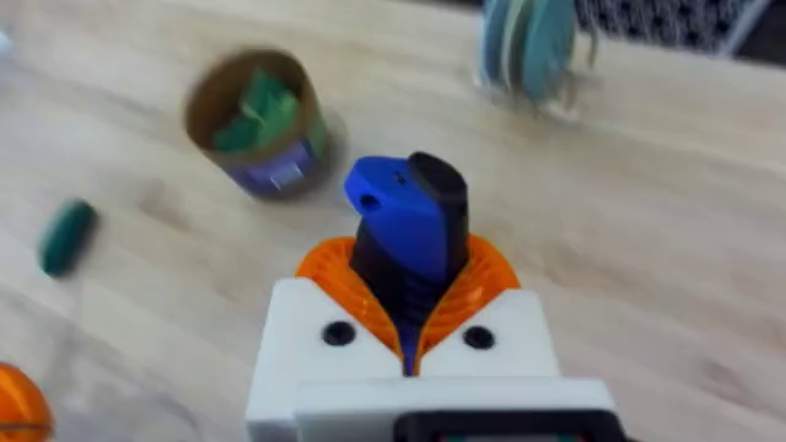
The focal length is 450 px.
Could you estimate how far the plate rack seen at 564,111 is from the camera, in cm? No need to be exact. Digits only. 50
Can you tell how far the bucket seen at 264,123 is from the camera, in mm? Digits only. 452
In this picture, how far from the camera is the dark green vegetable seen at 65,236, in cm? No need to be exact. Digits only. 51
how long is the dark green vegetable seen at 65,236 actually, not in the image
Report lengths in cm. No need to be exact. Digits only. 9
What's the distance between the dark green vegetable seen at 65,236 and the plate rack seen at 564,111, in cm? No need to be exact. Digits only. 58
